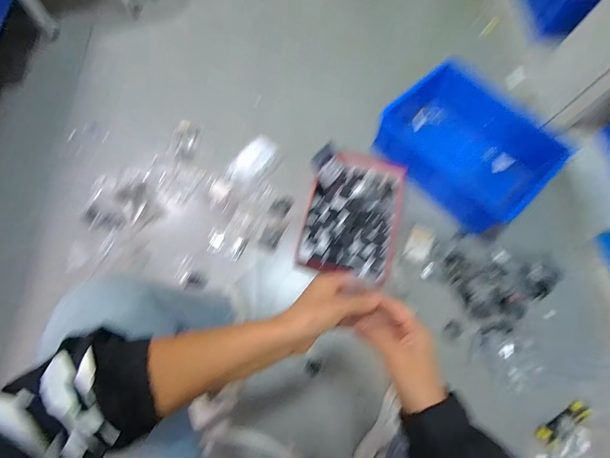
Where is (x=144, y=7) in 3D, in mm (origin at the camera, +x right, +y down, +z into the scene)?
(-599, -824, 1077)

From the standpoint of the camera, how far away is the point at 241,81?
136.0 centimetres

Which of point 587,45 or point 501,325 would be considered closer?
point 501,325

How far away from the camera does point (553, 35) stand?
2.855 ft

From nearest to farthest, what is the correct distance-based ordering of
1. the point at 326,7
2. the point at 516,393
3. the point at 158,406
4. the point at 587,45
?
the point at 158,406 → the point at 516,393 → the point at 587,45 → the point at 326,7

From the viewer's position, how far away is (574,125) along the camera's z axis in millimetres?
788

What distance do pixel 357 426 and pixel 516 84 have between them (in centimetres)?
114.9

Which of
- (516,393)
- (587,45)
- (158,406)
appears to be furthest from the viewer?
(587,45)

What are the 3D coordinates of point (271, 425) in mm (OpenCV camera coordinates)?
(-75, 436, 642)

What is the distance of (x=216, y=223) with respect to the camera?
761mm

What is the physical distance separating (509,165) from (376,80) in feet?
2.627

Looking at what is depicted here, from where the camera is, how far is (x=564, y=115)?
80.1cm

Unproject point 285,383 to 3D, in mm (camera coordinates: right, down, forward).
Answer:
(-46, 354, 664)

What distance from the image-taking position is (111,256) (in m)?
0.718

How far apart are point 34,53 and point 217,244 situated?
88.1 cm

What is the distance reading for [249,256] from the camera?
0.763 m

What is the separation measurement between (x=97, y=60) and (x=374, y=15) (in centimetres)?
110.1

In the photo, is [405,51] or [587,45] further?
[405,51]

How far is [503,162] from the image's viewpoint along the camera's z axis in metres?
0.855

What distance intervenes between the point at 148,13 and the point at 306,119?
749mm

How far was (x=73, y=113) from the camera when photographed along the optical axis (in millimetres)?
867

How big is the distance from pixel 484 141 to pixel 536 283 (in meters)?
0.421

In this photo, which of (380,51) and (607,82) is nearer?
(607,82)
